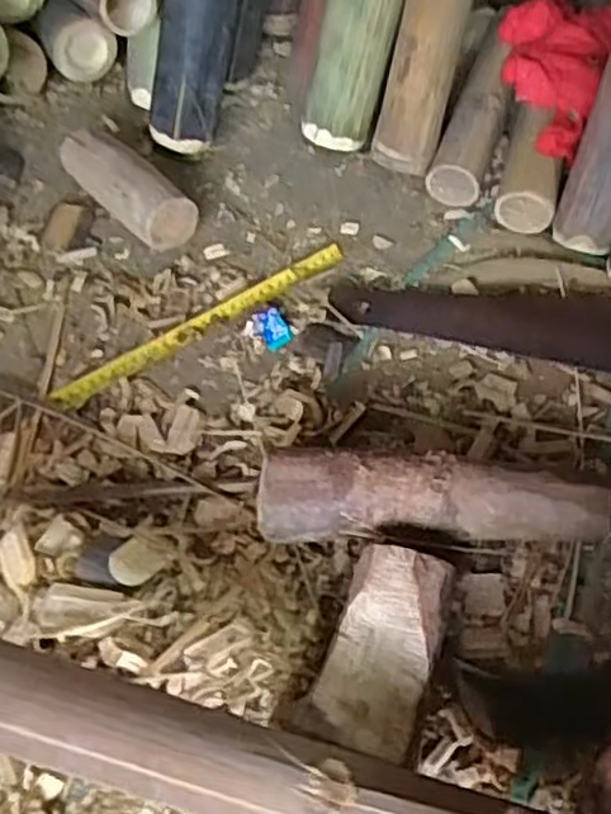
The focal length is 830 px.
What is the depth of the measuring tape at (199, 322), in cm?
75.5
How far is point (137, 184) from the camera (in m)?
0.786
